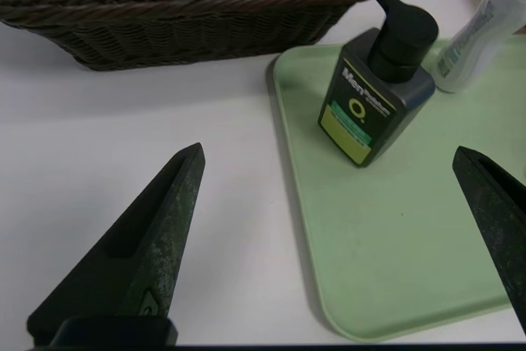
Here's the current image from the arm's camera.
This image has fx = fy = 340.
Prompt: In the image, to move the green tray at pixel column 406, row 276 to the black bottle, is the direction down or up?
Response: up

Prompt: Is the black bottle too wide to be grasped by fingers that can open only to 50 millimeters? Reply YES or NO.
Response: YES

